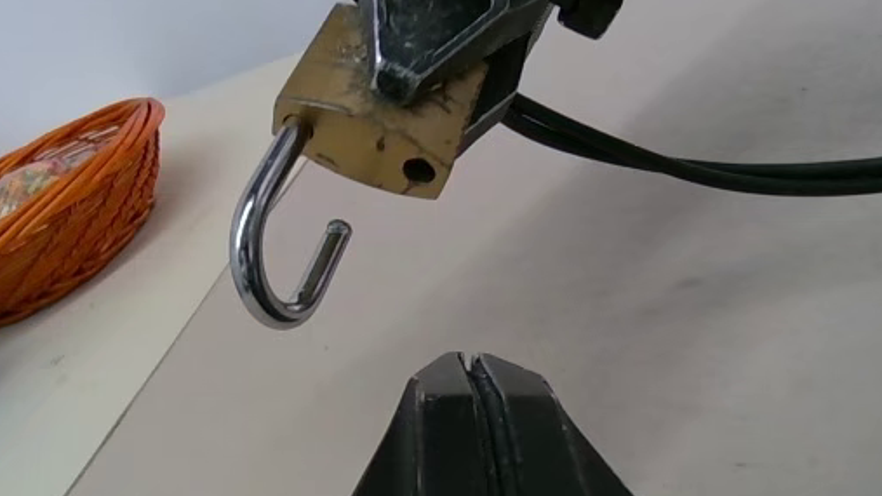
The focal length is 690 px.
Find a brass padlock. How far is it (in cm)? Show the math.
Position in the image: (395, 148)
Edges: (296, 68), (464, 142)
Span in pixels = √((464 - 296)² + (142 - 68)²) = 184 px
Physical span ≈ 2.4 cm
Depth = focal length × physical span / span in pixels = 690 × 2.4 / 184 = 9.0 cm
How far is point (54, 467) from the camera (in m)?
0.340
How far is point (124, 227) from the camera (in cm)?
51.0
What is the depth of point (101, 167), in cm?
46.2
